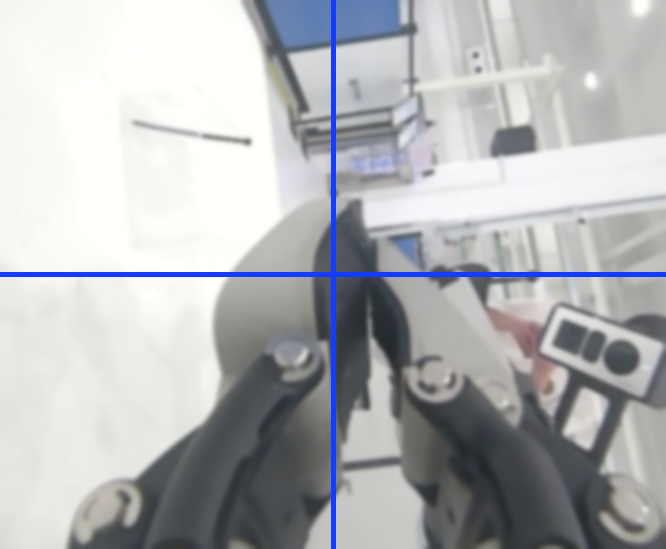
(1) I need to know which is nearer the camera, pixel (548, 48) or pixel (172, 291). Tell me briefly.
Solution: Pixel (172, 291) is the nearer one.
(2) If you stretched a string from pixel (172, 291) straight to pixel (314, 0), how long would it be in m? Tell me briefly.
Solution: I'd say 2.42m.
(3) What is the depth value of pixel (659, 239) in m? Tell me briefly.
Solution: Looks like 4.04m.
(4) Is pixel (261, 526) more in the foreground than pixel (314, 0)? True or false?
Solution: true
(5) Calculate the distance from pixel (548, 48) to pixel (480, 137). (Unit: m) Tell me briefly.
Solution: Straight line: 1.14m.
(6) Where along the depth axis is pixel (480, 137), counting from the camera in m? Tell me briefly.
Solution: 4.56m from the camera.
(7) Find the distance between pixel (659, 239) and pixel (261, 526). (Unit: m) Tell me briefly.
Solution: I'd say 4.77m.
